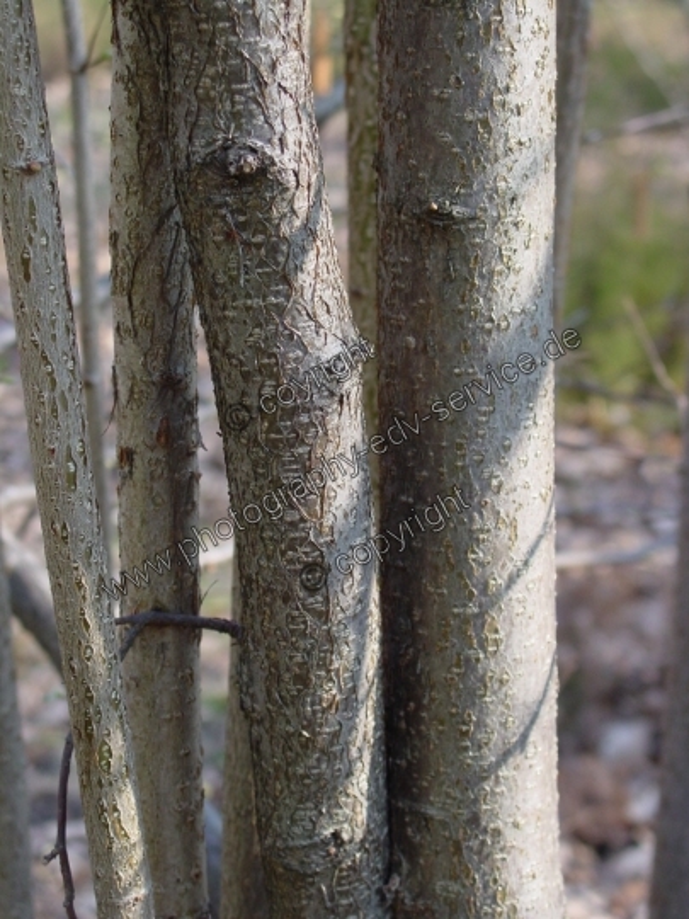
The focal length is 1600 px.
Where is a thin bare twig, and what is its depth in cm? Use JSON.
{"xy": [70, 746], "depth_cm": 81.8}
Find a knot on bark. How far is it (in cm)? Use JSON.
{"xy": [242, 160], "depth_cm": 73.2}
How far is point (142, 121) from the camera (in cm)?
79.0
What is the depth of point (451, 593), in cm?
83.4
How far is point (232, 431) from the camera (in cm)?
78.3
